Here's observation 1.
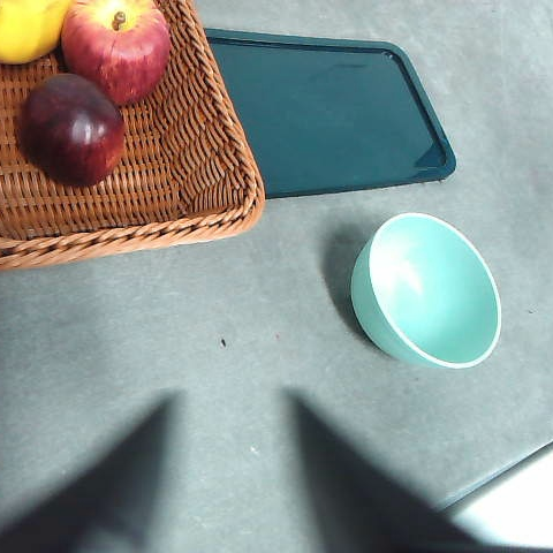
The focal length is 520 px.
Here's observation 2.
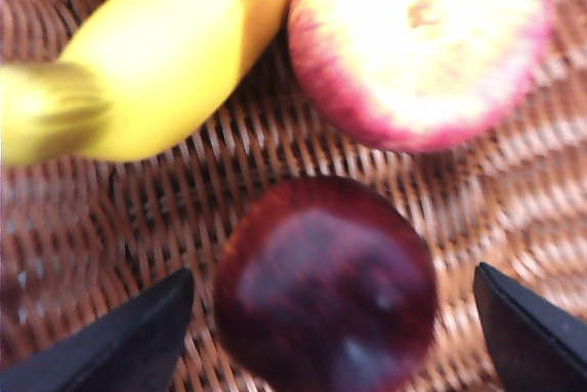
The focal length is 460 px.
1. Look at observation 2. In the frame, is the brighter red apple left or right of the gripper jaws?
Right.
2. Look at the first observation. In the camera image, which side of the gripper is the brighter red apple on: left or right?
Left.
